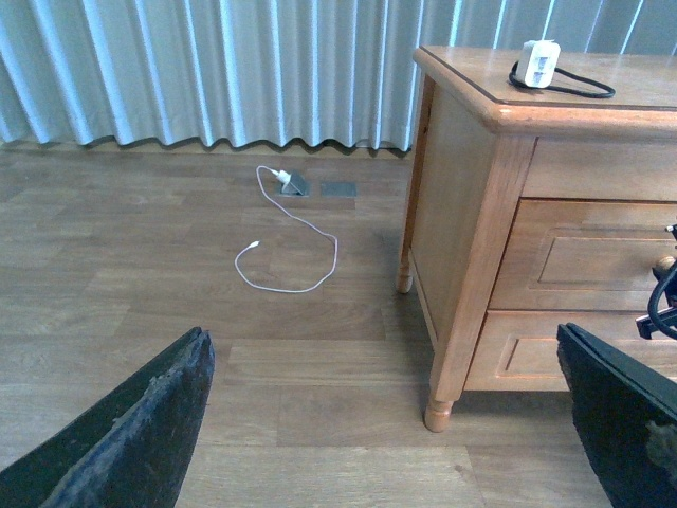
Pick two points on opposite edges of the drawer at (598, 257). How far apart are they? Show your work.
Real size ≈ 17.8 cm
Opposite edges: (505, 254), (659, 259)
Size in the image = √((659 - 505)² + (259 - 254)²) = 154 px
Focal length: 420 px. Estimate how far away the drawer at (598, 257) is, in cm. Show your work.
Distance from the camera = focal length · real size / size in the image = 420 · 17.8 / 154 = 48.5 cm
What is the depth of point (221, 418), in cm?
68.9
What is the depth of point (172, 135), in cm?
172.0
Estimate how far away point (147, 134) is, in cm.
172.1
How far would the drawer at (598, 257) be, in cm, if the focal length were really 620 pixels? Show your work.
Distance from the camera = focal length · real size / size in the image = 620 · 17.8 / 154 = 71.7 cm
